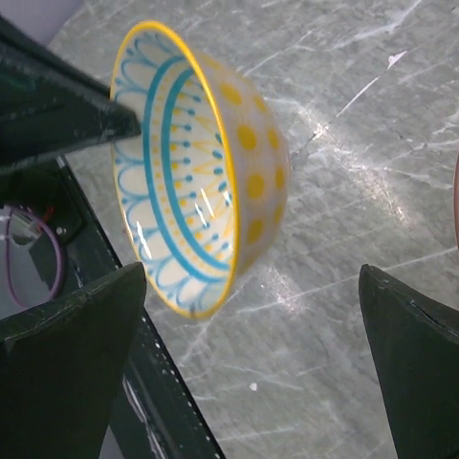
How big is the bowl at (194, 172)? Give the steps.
Actual size ≈ 10.4 cm
Edge pixels: (198, 50), (202, 319)
Size in pixels = sqrt((202 - 198)^2 + (319 - 50)^2) = 269 px
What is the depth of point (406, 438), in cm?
10.1
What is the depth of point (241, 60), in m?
0.49
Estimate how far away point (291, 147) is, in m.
0.44
